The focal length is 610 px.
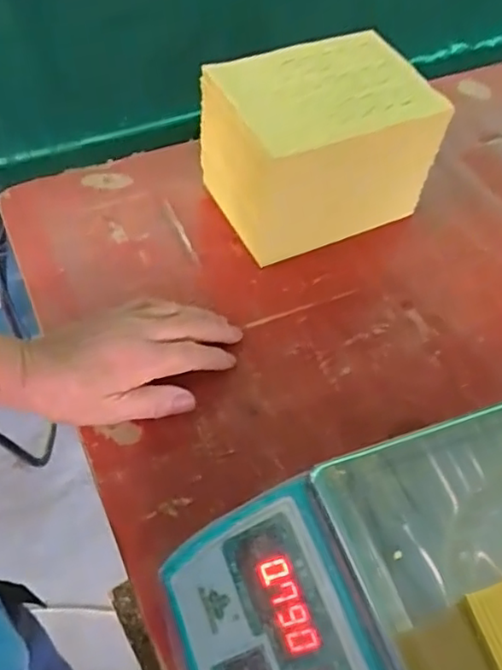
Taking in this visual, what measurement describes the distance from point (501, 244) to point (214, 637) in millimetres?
426

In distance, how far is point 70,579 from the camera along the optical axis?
116.8cm

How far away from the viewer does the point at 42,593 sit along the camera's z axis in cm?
114.7

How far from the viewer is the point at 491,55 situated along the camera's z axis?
0.77 meters

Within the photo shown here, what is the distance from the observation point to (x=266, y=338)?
0.49 metres

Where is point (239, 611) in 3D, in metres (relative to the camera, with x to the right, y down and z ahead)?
(-0.006, 0.151, 0.319)

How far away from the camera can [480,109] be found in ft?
2.25

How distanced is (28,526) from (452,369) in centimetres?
101.9

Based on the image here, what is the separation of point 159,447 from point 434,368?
0.23 m

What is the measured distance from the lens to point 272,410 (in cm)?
45.2

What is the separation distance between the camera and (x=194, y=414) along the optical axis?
0.44 meters

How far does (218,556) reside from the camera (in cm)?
33.5

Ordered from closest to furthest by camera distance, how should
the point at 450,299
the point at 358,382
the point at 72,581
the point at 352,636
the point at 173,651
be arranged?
1. the point at 352,636
2. the point at 173,651
3. the point at 358,382
4. the point at 450,299
5. the point at 72,581

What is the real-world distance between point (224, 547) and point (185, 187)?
0.36 m

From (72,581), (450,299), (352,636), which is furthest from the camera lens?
(72,581)

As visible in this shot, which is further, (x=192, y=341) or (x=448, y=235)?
(x=448, y=235)

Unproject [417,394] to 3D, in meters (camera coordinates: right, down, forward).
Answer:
(0.129, 0.047, 0.475)

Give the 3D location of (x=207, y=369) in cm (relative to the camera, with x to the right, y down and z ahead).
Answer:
(-3.3, 2.6, 45.4)

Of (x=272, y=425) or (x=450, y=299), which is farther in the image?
(x=450, y=299)

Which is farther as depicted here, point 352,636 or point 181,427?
point 181,427

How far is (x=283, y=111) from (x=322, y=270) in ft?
0.44

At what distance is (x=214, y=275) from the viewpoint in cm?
53.1

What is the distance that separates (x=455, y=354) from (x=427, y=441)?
0.587ft
